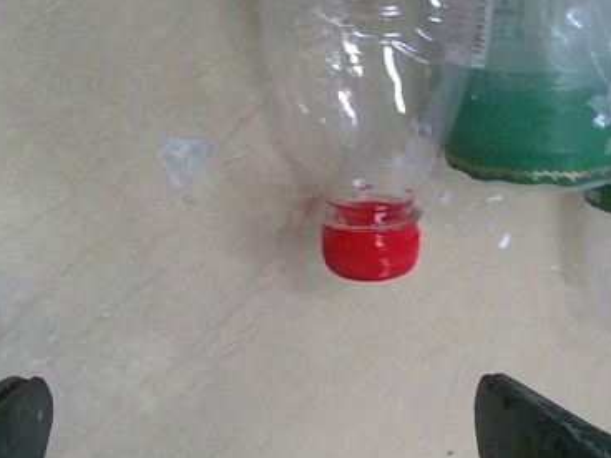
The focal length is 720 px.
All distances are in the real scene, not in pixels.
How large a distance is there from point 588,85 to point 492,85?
0.098 feet

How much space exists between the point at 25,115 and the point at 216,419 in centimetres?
13.1

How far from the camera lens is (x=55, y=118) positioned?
0.212 meters

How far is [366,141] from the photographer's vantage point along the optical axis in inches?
8.30

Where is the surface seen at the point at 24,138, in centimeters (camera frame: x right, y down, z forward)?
(-8.2, -2.6, 20.9)

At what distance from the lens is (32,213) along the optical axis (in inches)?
8.50

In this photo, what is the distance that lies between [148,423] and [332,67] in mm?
145

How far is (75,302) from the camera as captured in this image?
230 millimetres

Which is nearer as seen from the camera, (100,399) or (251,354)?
(100,399)

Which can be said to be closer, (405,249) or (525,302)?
(405,249)

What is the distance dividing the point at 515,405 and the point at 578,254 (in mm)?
235

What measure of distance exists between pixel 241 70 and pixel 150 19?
0.033 metres

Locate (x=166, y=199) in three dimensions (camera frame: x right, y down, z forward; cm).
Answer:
(-4.6, -0.9, 23.5)

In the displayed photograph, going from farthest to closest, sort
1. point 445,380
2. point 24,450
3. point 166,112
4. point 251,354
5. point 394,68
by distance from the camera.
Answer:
point 445,380 → point 251,354 → point 166,112 → point 394,68 → point 24,450

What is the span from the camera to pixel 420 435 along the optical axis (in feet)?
1.063

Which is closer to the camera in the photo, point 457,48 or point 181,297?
point 457,48

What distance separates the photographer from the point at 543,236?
0.323m

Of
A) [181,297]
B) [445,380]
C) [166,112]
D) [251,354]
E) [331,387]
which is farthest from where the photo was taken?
[445,380]

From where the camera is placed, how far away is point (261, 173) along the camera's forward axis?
24.8cm

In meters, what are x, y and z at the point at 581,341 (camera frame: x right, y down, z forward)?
(0.139, 0.057, 0.359)

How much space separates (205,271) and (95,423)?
0.066m

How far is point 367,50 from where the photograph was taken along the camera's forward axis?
194 mm

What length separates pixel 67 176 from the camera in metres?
0.218
